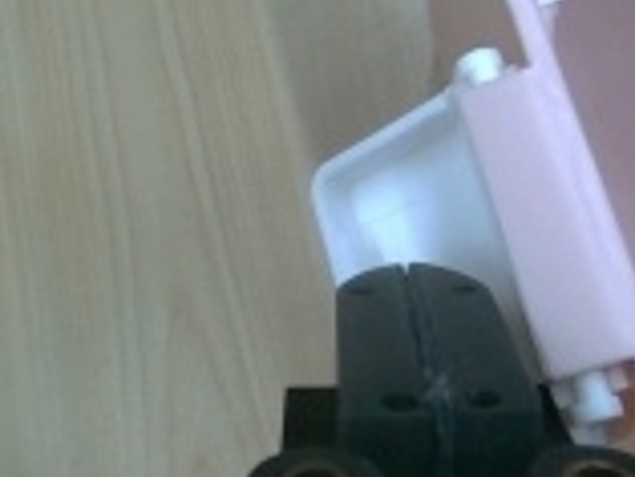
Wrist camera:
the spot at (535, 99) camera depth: 9.3 cm
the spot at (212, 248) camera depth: 23.3 cm
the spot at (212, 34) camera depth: 25.1 cm
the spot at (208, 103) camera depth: 24.5 cm
